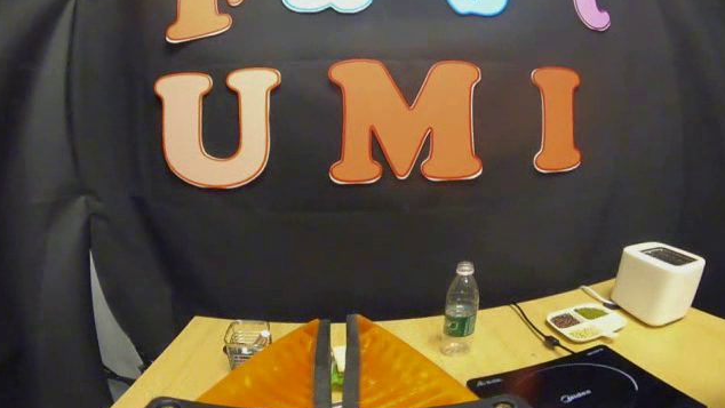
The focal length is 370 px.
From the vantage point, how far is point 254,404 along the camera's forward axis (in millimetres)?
88

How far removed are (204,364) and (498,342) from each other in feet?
1.836

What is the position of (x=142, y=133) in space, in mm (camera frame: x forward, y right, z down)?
(773, -547, -179)

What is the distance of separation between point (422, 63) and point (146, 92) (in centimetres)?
67.5

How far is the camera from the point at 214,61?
0.734 meters

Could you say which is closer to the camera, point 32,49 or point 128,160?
point 32,49

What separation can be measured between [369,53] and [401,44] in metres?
0.079

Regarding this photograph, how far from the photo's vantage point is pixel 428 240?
85.4 cm

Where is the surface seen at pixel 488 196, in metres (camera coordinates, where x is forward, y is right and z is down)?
(0.837, 0.301, -0.013)

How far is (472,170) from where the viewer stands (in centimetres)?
81.8

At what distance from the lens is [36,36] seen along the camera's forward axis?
1.656ft

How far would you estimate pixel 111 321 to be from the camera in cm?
79.9

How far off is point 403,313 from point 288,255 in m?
0.332

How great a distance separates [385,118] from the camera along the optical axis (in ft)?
2.551

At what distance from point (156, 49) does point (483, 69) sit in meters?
0.804

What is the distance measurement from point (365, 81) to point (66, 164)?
76.1 cm

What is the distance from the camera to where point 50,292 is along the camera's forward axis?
612 mm

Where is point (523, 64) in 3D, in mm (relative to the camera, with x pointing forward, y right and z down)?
(768, 401, -365)

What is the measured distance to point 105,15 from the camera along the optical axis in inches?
26.05

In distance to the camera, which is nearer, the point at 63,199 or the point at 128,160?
the point at 63,199
